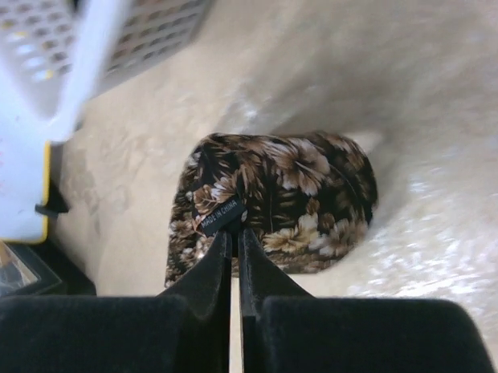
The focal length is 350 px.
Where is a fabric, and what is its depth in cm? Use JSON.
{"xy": [297, 176], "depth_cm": 14.8}
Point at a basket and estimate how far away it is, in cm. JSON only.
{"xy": [134, 36], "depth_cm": 16.5}
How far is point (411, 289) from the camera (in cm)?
19.6
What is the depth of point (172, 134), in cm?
28.3
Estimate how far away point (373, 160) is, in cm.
18.4
